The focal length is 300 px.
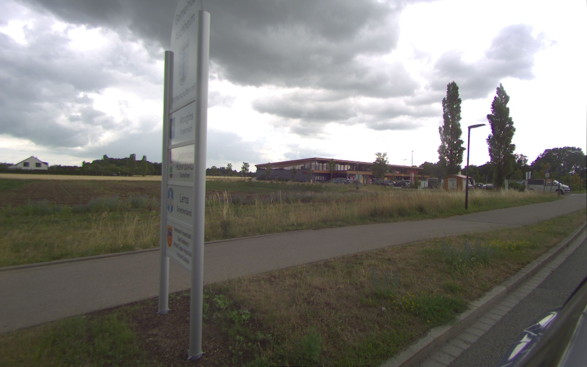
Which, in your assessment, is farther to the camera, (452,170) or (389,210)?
(452,170)

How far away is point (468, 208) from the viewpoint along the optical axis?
14.4 m

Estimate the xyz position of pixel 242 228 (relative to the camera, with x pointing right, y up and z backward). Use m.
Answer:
(-1.31, -1.31, -8.41)

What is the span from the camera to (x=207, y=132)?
91.5 inches

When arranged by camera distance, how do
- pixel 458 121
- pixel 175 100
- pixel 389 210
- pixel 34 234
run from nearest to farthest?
pixel 175 100, pixel 34 234, pixel 389 210, pixel 458 121

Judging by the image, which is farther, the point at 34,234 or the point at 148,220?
the point at 148,220

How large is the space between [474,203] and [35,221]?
19.9 meters

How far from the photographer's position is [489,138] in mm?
45416

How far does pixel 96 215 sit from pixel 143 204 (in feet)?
10.1

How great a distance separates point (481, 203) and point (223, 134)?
18.7m

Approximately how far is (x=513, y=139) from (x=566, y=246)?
1843 inches

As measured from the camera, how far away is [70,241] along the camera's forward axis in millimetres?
7137

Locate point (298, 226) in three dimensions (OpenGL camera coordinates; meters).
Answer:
(0.25, -1.29, -8.87)

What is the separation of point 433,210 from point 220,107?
42.2 ft

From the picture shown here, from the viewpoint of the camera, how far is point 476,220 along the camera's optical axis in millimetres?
11161

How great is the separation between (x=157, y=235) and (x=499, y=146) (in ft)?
164

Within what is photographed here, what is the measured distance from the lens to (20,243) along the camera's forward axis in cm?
703

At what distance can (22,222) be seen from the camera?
34.5 ft

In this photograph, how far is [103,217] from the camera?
12.0 m

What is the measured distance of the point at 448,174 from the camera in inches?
1701

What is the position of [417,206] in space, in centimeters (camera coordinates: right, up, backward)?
(546, -110, -1293)

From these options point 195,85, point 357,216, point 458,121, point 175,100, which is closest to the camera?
point 195,85

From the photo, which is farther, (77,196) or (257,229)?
(77,196)
